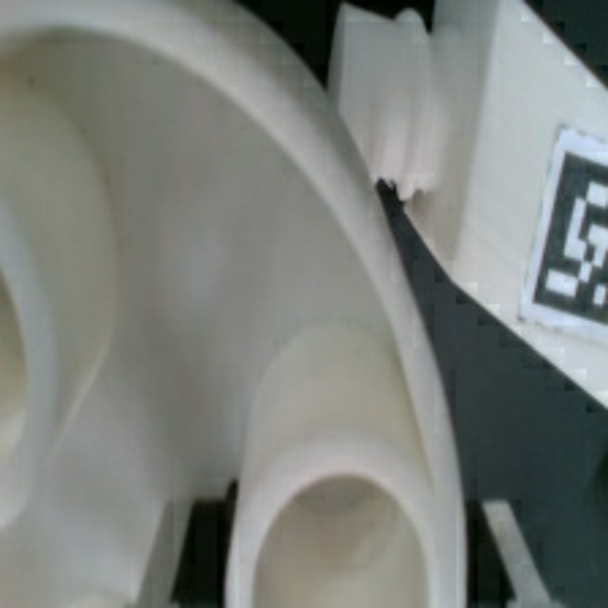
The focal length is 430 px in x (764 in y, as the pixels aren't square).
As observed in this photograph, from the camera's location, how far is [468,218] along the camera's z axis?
0.311ft

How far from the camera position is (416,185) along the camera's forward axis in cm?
10.4

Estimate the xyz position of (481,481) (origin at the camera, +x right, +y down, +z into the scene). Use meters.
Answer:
(0.061, 0.036, 0.151)

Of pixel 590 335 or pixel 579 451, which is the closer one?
pixel 590 335

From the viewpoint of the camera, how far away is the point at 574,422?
0.149 meters

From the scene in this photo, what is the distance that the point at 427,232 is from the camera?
10.7cm

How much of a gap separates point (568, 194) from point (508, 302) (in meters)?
0.018

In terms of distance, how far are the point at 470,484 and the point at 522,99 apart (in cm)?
8.6

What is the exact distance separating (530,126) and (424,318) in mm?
52

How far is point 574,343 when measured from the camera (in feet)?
0.335

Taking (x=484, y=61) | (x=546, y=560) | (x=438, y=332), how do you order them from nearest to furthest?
(x=484, y=61) < (x=438, y=332) < (x=546, y=560)

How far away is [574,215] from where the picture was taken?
9.6 centimetres

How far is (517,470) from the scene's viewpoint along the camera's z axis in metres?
0.151

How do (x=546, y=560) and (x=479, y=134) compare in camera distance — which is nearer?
(x=479, y=134)

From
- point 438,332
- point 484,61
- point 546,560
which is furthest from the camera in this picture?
point 546,560

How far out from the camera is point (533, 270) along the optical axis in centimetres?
9.8

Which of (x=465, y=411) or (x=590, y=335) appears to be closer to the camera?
(x=590, y=335)

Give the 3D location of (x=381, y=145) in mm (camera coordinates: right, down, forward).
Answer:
(17, -21, 101)

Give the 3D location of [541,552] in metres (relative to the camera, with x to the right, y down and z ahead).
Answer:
(0.086, 0.053, 0.160)

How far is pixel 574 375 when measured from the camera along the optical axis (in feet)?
0.342

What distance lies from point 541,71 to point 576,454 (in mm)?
97

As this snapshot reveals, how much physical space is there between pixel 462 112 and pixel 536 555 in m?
0.113
